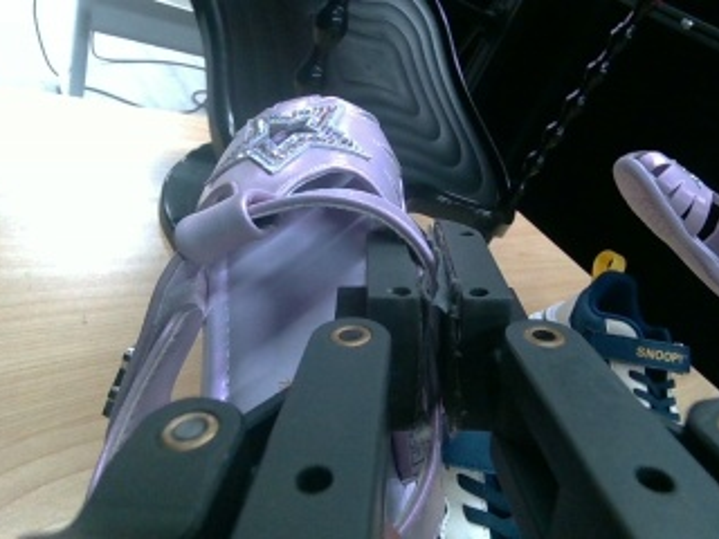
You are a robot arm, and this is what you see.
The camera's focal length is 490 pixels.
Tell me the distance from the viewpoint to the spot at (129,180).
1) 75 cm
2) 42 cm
2)
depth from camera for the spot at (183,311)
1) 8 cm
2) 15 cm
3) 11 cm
3)
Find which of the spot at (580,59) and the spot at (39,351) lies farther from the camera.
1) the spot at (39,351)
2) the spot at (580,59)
2)
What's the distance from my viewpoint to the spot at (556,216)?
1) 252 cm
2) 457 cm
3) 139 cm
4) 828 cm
3)
